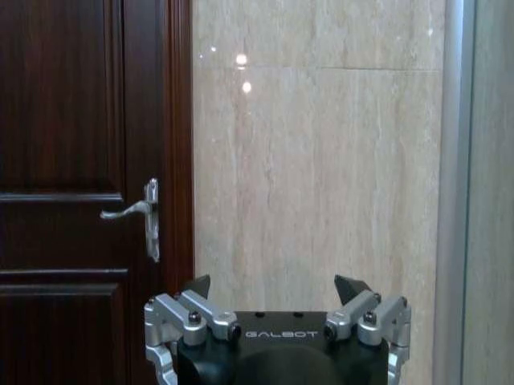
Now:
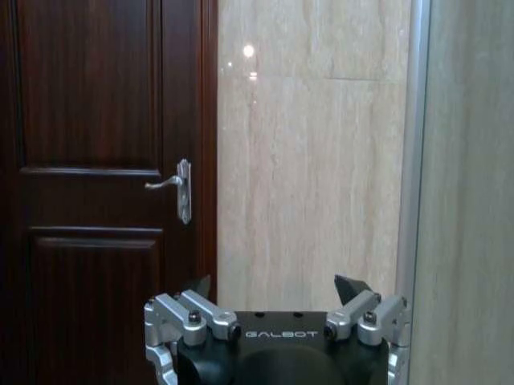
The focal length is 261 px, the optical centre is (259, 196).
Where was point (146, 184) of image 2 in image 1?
[103, 213]
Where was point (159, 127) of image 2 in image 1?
[121, 138]
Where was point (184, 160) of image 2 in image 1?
[153, 181]
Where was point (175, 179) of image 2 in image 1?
[142, 205]
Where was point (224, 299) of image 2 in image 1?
hidden
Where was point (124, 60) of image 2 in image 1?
[74, 54]
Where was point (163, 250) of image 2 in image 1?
[128, 297]
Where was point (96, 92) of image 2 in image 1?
[39, 95]
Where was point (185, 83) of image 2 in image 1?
[154, 81]
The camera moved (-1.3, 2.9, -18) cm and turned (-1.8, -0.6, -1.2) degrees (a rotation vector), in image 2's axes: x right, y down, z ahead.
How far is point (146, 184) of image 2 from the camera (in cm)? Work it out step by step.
Match in image 1: (103, 213)
Lens distortion: small
Without the rotation = (103, 213) rotated by (1.8, 0.6, 1.2) degrees = (107, 201)
Parallax in x = 107 - 146 = -39 px
Pixels from centre = 107 - 259 = -152 px
Depth = (focal length * move right - pixels from centre * move ahead) / parallax = (261 * (-1.3) - (-152) * (-18)) / (-39) = (-339.3 - 2736) / (-39) = -3075.3 / (-39) = 78.9 cm
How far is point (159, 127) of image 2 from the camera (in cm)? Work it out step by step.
Match in image 1: (121, 138)
Lens distortion: small, but non-square pixels can throw off triangulation
Depth ~ 79.1 cm
